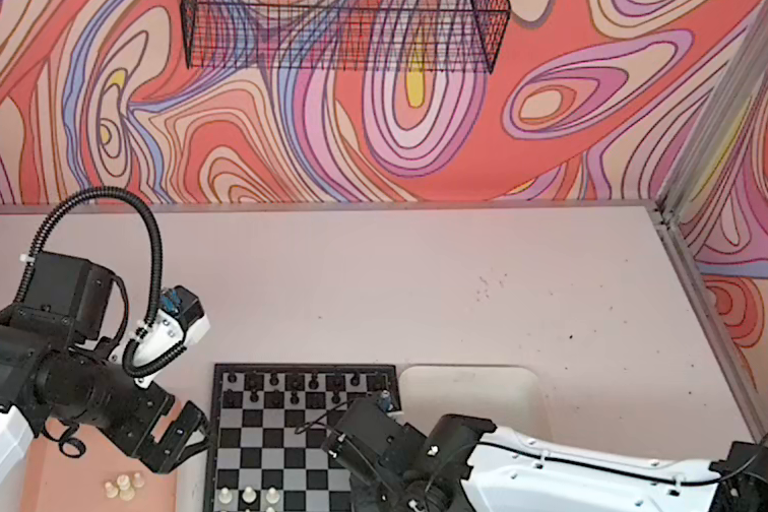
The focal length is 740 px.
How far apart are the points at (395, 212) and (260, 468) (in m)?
0.537
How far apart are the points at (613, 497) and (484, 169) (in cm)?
80.7
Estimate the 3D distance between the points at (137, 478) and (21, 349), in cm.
44.7
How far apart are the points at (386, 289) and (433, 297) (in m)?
0.071
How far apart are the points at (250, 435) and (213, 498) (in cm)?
9.4
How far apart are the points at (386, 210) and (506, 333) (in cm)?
30.9
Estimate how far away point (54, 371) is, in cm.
52.1
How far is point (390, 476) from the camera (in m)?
0.660
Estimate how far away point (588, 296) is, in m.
1.135
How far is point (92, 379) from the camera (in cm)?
60.9
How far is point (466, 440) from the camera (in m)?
0.618
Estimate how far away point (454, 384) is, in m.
1.006
